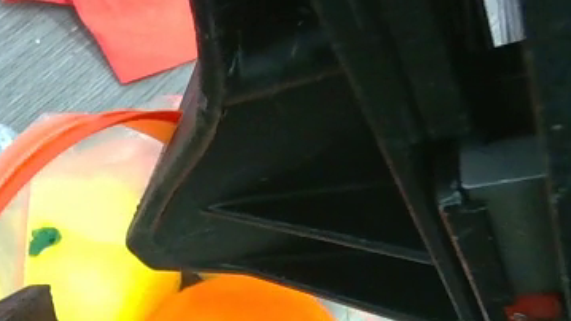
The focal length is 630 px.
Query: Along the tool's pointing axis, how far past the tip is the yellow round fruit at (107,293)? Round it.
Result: 5 centimetres
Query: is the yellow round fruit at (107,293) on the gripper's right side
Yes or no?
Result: no
